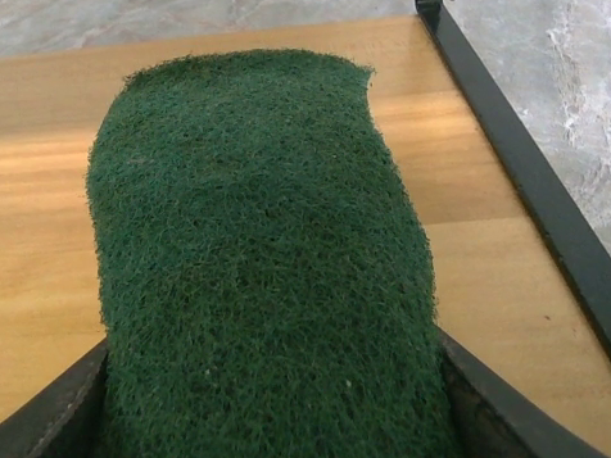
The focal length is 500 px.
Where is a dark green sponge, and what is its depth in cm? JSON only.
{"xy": [266, 270], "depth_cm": 8.2}
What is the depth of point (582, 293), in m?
0.113
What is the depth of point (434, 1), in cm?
22.0
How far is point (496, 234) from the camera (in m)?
0.130
